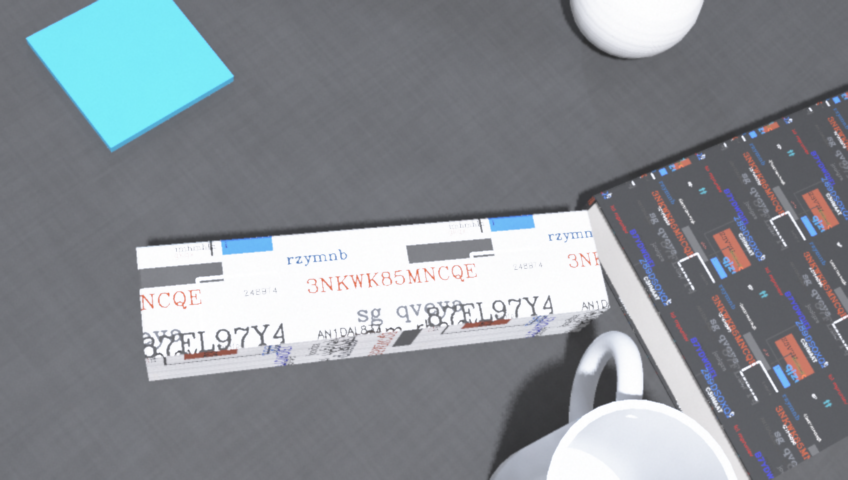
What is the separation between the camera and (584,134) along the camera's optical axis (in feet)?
1.69

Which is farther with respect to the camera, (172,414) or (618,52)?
(618,52)

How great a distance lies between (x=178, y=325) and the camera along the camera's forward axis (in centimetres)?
39.5

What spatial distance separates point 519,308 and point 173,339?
14.3cm

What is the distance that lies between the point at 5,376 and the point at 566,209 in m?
0.27

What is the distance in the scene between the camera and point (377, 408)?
44.1 cm

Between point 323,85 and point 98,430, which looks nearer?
point 98,430

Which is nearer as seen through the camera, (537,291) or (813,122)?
(537,291)

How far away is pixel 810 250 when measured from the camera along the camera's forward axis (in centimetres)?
48.2

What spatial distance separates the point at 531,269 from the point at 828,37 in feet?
0.85

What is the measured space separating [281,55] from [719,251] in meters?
0.23

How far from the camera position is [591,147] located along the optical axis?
0.51 meters

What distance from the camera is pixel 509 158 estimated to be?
49.9 centimetres

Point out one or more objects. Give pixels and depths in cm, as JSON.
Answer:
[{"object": "mug", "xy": [619, 431], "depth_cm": 40.7}]

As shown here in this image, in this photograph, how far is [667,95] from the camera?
0.53m

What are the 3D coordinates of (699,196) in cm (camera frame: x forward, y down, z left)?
(47.9, -2.1, -13.1)

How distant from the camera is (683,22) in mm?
491

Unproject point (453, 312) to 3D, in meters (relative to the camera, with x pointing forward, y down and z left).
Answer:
(0.421, 0.030, -0.012)
